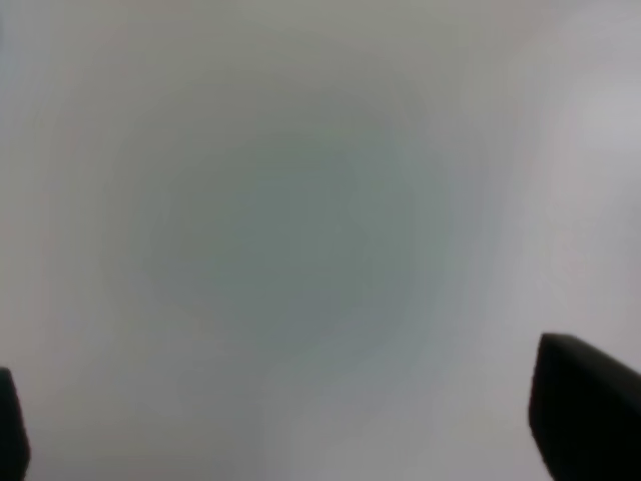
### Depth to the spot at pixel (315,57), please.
About 56.4 centimetres.

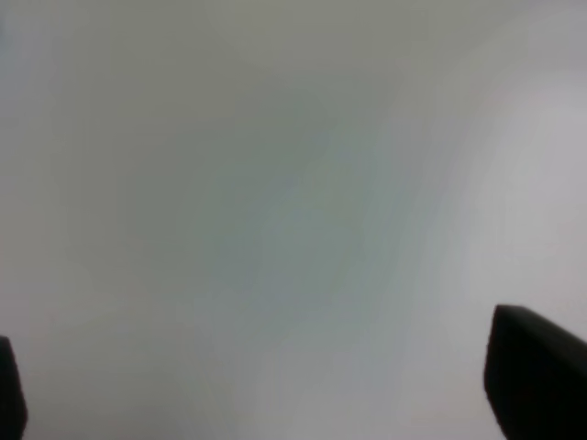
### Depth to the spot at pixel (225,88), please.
About 53.6 centimetres.

